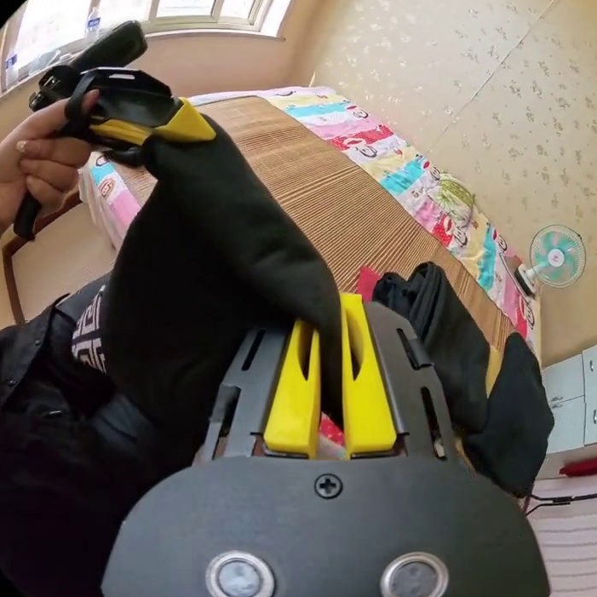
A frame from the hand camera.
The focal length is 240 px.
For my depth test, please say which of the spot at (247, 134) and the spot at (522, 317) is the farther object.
the spot at (522, 317)
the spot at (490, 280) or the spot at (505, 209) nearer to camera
the spot at (490, 280)
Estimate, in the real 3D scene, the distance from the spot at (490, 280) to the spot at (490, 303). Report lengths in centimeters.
18.6 cm
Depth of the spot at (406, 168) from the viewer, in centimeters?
129.0 cm
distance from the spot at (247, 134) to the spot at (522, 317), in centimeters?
187.3 cm
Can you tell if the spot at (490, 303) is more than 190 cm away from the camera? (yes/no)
no
